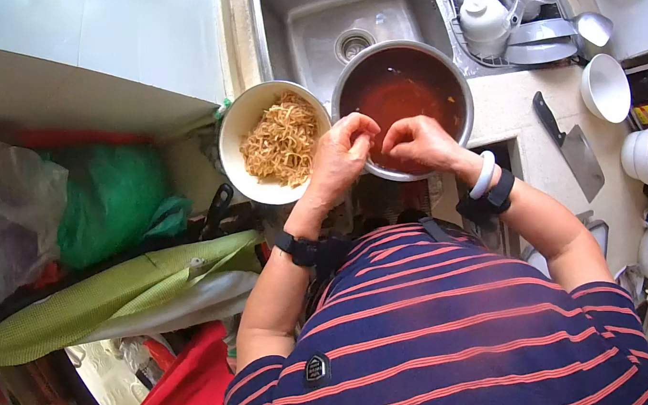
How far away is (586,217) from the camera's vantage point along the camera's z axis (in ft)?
1.46

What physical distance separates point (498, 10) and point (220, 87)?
0.59m

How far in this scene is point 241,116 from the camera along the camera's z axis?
49.2 cm

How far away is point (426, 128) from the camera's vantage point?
38.4cm

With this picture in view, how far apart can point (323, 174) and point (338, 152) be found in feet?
0.11

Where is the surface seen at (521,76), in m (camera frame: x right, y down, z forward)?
(0.393, -0.242, 0.448)

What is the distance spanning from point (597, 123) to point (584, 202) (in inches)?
7.02

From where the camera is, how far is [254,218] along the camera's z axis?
678 millimetres

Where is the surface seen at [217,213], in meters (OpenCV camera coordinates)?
(-0.221, 0.026, 0.581)

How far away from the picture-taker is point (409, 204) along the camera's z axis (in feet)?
4.01

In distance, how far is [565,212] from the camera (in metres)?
0.29

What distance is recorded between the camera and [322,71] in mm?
713

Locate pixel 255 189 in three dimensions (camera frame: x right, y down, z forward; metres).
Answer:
(-0.122, -0.022, 0.512)

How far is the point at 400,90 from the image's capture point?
0.47 meters

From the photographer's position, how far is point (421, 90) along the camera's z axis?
0.47 meters
